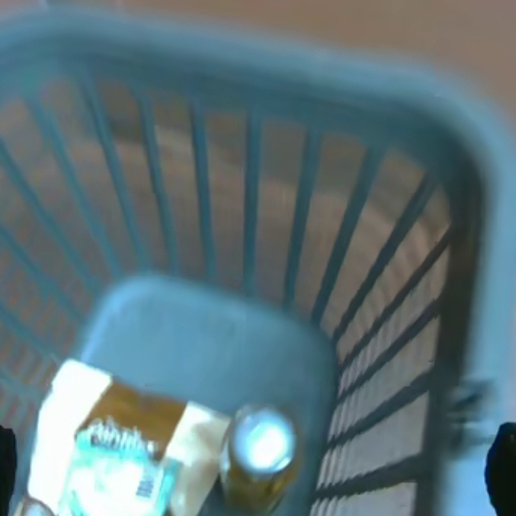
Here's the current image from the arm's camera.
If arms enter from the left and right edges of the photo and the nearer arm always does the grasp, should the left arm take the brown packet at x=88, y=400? Yes.
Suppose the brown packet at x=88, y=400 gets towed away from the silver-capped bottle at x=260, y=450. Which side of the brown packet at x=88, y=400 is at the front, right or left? Left.
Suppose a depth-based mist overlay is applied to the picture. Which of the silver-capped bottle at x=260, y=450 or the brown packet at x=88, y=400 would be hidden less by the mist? The silver-capped bottle.
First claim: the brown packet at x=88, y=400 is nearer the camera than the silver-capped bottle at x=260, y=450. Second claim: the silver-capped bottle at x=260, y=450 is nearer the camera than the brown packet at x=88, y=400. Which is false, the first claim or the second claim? The first claim.
